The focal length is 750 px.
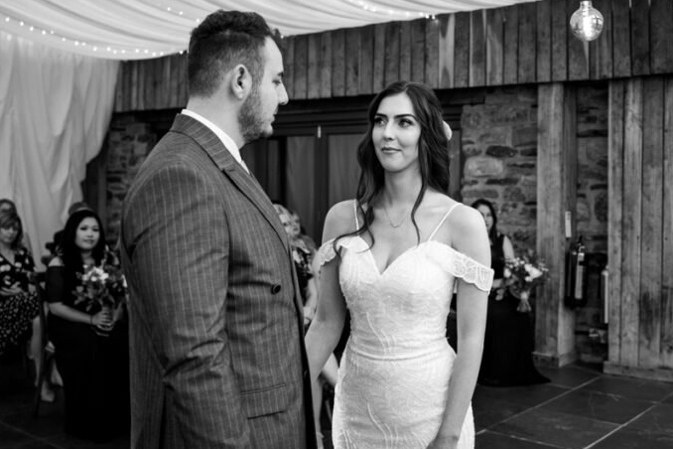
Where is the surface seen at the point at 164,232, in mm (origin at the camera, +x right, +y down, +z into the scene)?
(-343, 16, 1525)

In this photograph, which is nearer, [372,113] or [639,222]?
[372,113]

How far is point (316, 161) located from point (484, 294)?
648 cm

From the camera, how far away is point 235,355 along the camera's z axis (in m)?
1.66

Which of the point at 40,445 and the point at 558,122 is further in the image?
the point at 558,122

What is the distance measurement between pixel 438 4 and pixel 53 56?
545 centimetres

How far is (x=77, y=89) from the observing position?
9911 millimetres

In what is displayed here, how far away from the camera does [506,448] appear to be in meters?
4.72

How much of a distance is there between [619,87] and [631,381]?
2.50 meters

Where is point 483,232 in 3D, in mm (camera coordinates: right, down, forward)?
(451, 26, 2288)

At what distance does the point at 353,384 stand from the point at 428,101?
3.06 ft

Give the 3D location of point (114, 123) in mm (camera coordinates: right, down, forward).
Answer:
(-3070, -1402, 10543)

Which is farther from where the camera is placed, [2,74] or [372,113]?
[2,74]

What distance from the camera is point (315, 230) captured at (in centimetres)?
869

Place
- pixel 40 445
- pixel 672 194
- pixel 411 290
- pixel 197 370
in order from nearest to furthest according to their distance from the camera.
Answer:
pixel 197 370 < pixel 411 290 < pixel 40 445 < pixel 672 194

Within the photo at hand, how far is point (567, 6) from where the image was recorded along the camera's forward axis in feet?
21.1

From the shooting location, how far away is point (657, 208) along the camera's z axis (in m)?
6.24

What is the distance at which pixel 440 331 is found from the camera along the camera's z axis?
240cm

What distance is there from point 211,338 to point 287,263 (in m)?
0.31

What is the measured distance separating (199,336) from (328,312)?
103 centimetres

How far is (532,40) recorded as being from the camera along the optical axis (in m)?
6.68

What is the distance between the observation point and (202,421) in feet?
4.93

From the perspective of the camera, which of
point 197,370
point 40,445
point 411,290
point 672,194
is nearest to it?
point 197,370
